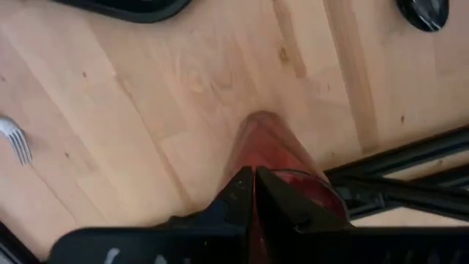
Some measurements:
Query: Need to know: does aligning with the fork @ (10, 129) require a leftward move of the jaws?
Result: yes
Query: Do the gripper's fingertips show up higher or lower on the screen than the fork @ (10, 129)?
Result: lower
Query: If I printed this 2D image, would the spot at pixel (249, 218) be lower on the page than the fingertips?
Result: yes
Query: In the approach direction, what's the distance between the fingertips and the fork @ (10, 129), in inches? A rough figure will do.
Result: 7
